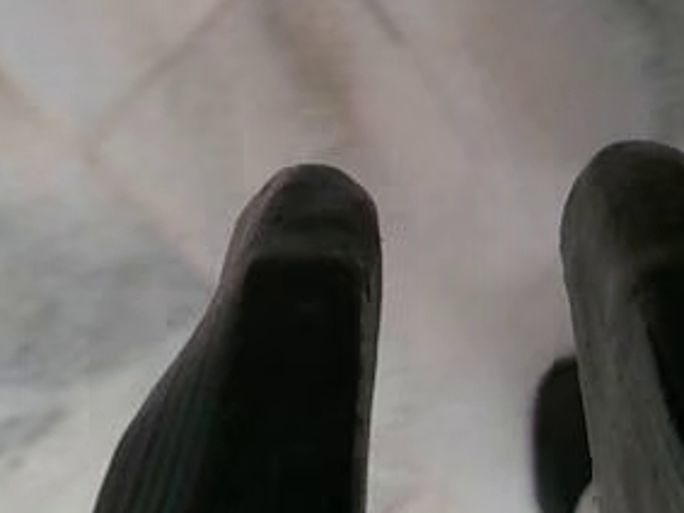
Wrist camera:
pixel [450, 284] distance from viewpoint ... 25.1 inches
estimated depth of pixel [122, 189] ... 25.9 inches
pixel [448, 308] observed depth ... 25.1 inches
